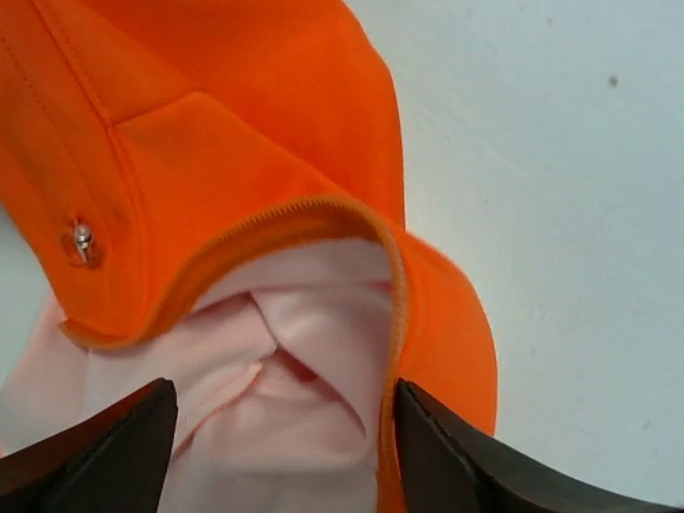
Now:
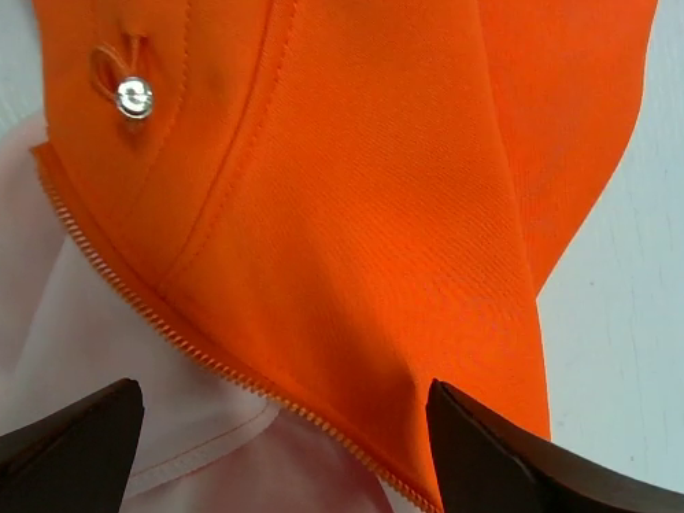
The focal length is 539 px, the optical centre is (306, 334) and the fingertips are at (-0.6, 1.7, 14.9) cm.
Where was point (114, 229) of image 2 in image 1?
[104, 325]
